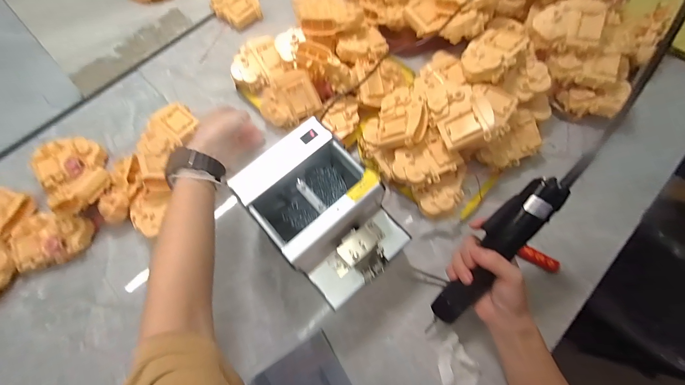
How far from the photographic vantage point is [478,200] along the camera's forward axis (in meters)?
0.434

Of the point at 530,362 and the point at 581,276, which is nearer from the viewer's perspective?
the point at 530,362

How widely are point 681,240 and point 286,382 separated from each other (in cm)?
94.6

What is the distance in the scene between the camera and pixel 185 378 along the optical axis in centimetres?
21.1

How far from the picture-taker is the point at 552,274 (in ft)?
1.346

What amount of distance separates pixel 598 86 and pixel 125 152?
772mm

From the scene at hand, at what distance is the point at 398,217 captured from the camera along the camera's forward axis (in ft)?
1.465

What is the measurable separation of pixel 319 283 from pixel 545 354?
0.263 metres

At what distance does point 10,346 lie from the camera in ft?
1.310

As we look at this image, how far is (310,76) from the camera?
43.2cm

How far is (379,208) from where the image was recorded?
0.362 metres

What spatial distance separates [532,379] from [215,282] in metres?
0.408

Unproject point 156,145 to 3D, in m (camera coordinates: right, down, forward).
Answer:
(-0.291, -0.073, 0.454)

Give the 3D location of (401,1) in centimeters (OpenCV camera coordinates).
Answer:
(10.5, -34.2, 51.8)

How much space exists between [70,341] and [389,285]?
446mm

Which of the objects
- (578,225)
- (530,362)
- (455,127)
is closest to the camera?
(530,362)

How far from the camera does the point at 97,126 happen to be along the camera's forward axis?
511 mm

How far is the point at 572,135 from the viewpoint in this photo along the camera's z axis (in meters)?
0.471

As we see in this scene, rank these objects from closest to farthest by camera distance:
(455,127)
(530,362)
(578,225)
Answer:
(530,362) → (455,127) → (578,225)

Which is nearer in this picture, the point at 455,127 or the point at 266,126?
the point at 455,127

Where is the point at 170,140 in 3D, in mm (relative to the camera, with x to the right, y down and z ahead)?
(-273, -83, 461)

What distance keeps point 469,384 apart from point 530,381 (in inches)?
3.04

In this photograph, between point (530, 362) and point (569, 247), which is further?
point (569, 247)
